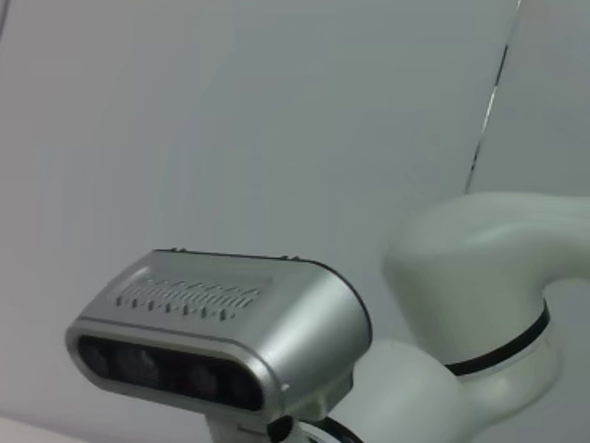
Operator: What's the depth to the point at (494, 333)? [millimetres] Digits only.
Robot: 427
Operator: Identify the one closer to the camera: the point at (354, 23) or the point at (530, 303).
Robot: point at (530, 303)
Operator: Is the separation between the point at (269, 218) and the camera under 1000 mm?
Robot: Yes
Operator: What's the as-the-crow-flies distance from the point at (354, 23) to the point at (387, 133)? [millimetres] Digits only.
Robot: 89
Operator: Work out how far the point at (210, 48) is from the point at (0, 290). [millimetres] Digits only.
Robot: 254
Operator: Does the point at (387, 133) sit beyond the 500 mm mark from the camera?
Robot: Yes
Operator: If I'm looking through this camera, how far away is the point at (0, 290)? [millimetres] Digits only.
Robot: 785
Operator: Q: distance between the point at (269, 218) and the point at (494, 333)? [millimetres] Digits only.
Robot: 360
